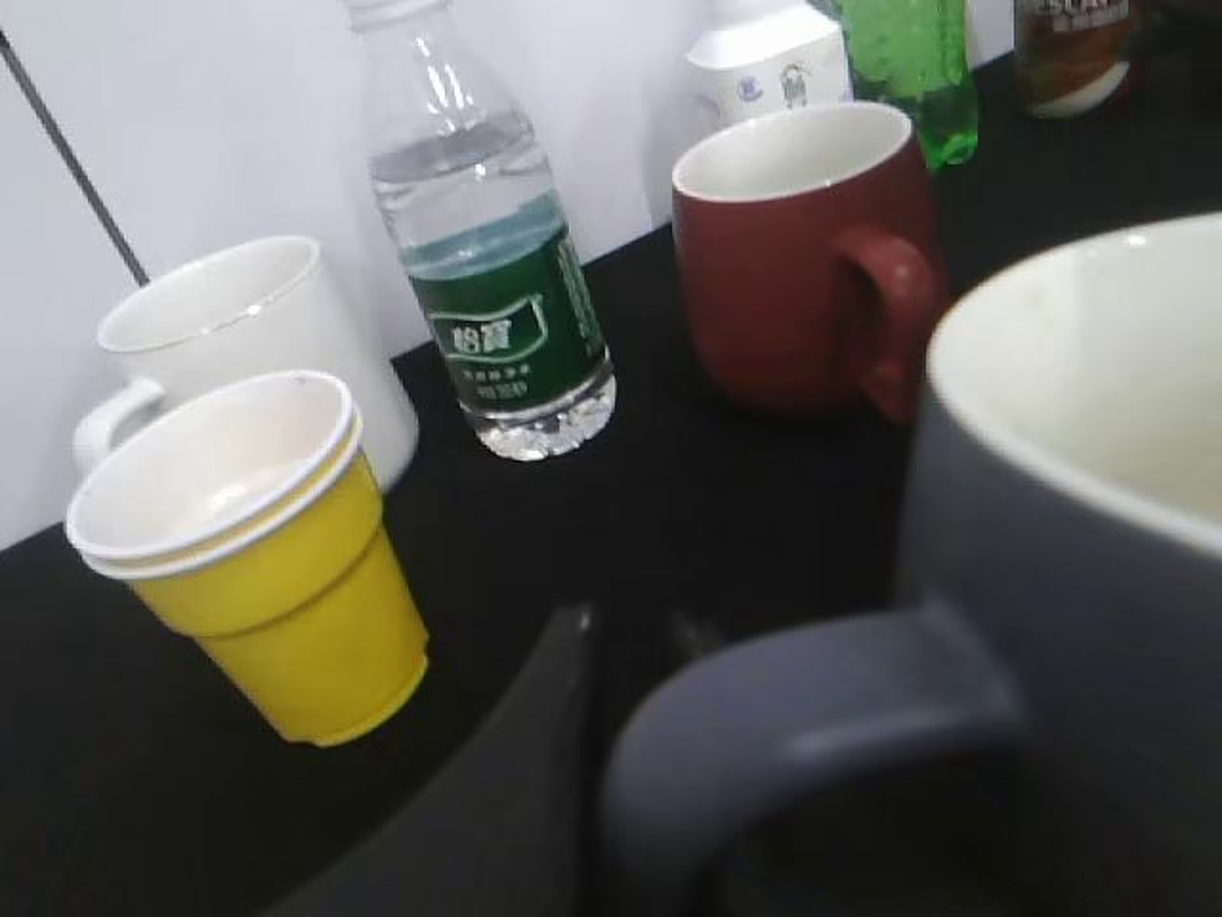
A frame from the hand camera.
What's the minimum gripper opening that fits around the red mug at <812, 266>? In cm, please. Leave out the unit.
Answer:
7.9
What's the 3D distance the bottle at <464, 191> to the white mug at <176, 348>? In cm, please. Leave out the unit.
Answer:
10.3
